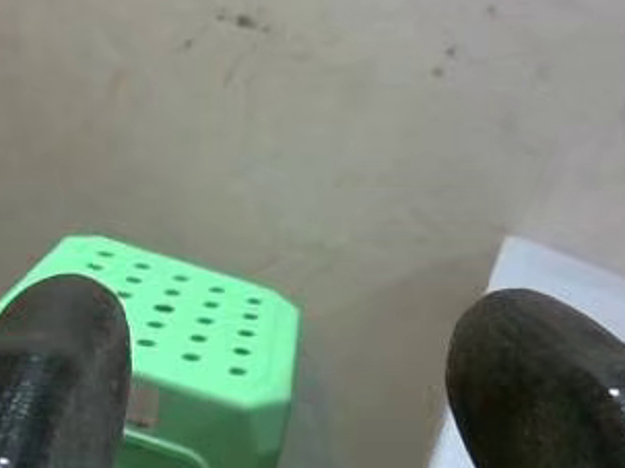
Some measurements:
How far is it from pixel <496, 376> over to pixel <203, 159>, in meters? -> 0.861
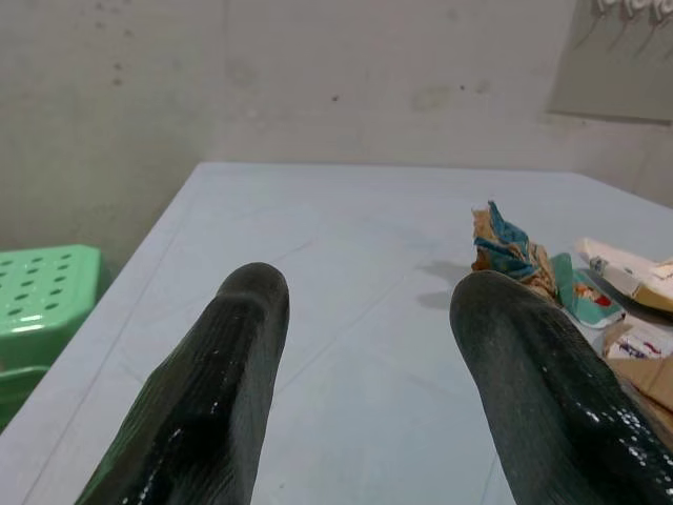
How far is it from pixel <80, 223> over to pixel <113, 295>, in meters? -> 0.660
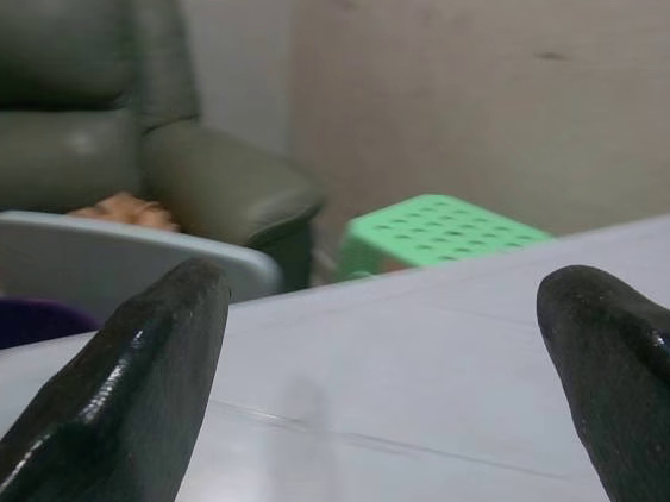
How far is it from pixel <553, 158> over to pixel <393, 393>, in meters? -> 0.720
